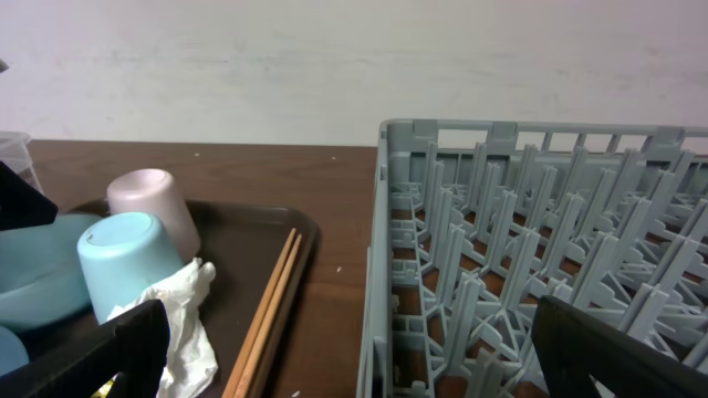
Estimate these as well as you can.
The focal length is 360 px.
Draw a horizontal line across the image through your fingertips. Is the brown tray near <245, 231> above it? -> Yes.
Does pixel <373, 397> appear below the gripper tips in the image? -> Yes.
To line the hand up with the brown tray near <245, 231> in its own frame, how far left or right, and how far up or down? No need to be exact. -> It's 12 centimetres to the left and 13 centimetres down.
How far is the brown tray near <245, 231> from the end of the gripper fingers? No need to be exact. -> I'd put it at 33 centimetres.
